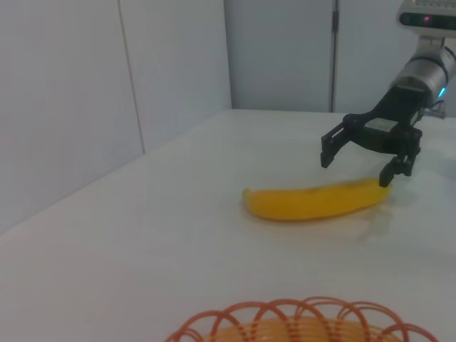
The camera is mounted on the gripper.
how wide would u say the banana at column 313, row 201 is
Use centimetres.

4.1 centimetres

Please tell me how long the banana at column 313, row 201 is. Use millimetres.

174 millimetres

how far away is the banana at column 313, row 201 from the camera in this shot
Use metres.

0.510 metres

